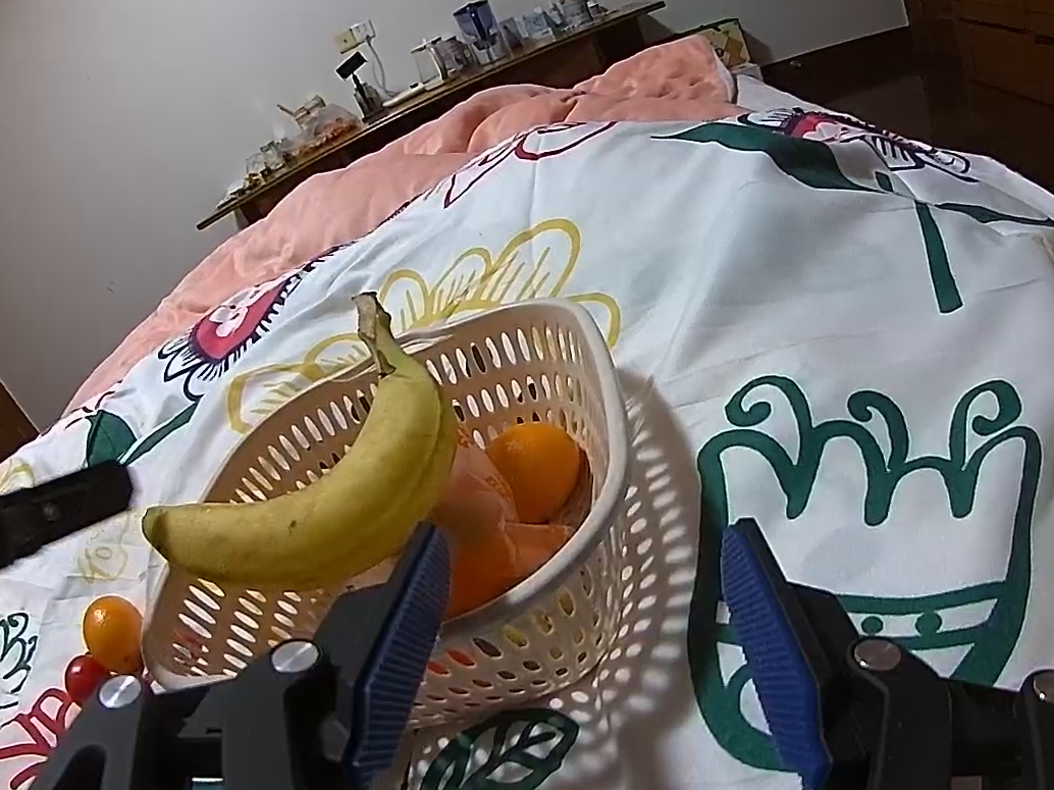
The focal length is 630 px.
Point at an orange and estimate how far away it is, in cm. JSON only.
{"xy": [537, 457], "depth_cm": 23.0}
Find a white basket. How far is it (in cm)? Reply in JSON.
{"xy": [531, 360], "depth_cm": 24.9}
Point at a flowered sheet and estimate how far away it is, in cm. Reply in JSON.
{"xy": [1036, 448], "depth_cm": 12.5}
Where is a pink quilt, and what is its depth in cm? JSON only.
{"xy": [679, 80], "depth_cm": 105.9}
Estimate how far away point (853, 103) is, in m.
2.67
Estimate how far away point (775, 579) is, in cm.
9.5
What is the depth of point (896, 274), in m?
0.21
